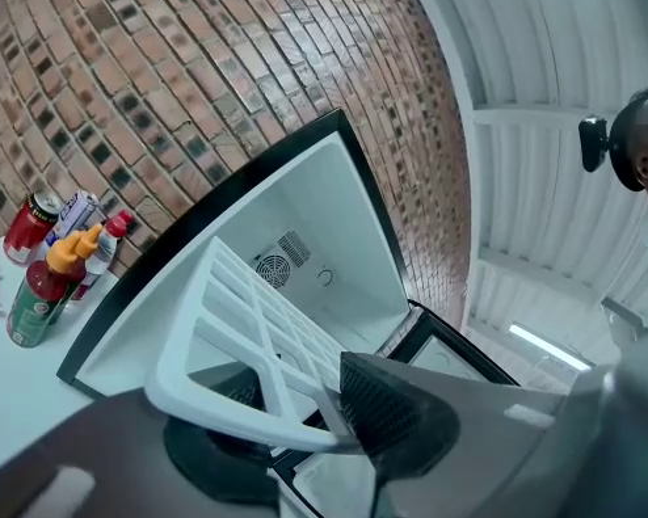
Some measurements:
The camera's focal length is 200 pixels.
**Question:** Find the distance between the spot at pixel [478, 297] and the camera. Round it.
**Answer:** 102 inches

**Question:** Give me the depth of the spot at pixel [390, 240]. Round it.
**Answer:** 12 inches

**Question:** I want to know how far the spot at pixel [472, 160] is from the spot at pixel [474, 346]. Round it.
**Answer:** 56 inches

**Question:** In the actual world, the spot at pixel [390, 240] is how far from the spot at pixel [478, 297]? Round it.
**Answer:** 129 inches

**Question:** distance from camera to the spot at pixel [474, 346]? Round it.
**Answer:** 13 inches

